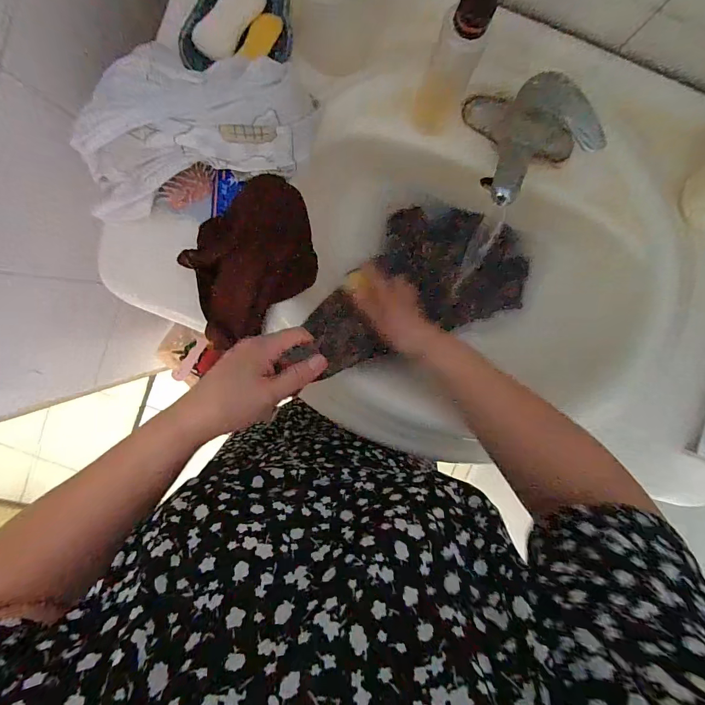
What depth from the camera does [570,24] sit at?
0.401 m

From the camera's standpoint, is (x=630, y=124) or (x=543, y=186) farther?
(x=543, y=186)

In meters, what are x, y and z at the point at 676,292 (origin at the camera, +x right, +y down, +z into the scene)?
(0.376, -0.069, 0.446)

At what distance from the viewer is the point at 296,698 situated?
0.547 ft

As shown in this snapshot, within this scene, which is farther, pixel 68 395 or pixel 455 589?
pixel 68 395

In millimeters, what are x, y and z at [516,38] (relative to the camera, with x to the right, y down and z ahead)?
(181, -347, 422)

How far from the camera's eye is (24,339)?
521 millimetres

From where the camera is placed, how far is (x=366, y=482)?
12.42 inches

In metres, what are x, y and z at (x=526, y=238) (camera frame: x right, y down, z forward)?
(0.237, -0.155, 0.521)

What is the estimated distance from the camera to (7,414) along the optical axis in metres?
0.561

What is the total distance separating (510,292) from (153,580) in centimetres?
51.1

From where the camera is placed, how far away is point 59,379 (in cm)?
62.3

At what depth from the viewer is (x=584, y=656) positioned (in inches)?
7.35

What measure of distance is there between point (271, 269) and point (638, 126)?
16.88 inches

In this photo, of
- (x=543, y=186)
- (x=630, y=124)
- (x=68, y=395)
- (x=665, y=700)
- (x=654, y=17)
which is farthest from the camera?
(x=68, y=395)

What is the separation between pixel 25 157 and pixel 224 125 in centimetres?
25.3

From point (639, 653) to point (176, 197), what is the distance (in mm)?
503

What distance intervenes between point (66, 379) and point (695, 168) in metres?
0.905

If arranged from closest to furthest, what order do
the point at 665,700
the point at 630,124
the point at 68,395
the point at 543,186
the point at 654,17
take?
the point at 665,700 → the point at 654,17 → the point at 630,124 → the point at 543,186 → the point at 68,395

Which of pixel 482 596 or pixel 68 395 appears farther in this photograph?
pixel 68 395

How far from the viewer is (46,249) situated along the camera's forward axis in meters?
0.486

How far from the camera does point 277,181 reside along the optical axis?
1.331 feet

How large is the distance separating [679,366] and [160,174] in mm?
602
